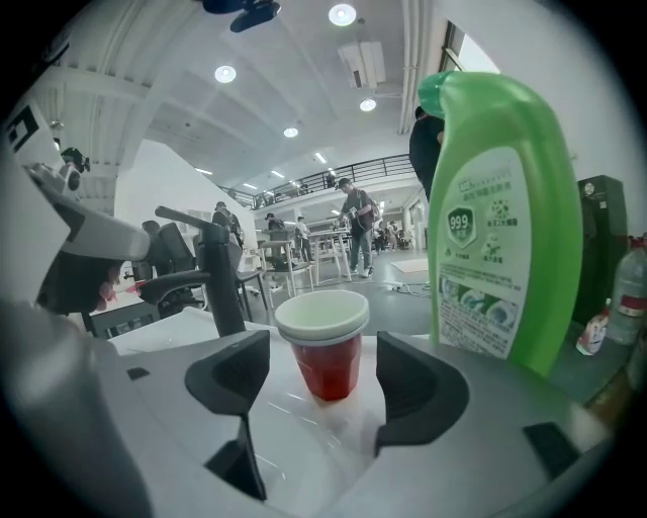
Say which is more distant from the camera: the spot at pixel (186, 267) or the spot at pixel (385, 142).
The spot at pixel (385, 142).
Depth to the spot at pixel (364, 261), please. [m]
2.40 m.
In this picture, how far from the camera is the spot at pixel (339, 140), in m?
5.38 m.
